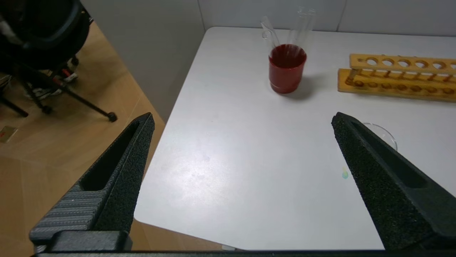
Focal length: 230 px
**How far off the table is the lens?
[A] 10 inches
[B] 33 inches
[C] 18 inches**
[C] 18 inches

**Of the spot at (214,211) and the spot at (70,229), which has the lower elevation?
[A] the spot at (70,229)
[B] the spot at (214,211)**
[B] the spot at (214,211)

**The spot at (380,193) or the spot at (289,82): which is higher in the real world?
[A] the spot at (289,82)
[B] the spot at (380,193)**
[B] the spot at (380,193)

